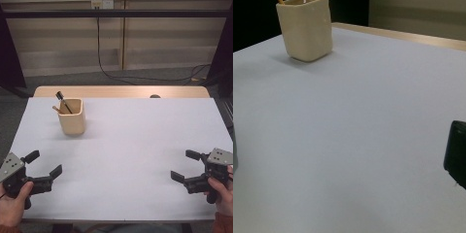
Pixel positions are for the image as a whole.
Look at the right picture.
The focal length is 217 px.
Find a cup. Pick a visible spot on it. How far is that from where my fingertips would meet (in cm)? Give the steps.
Where the fingertips would meet: at (337, 125), depth ≈ 11.2 cm
Cup: at (305, 27), depth ≈ 39.5 cm
Forward = object depth − fingertip depth = 39.5 − 11.2 = 28.3 cm
Right of the fingertips ≈ -3.6 cm
Down from the fingertips ≈ -16.3 cm
Distance = √(forward² + right² + down²) = √(28.3² + (-3.6)² + (-16.3)²) = 32.9 cm
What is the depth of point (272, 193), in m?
0.209
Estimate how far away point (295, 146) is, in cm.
25.6
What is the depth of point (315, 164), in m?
0.229
